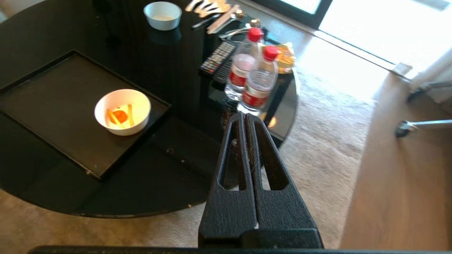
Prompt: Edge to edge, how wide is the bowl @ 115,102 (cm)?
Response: roughly 12.1 centimeters

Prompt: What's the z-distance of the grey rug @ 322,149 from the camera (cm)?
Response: roughly 114.7 centimeters

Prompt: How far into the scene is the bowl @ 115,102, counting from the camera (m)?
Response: roughly 0.561 meters

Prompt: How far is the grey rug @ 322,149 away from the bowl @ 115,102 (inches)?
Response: roughly 38.3 inches

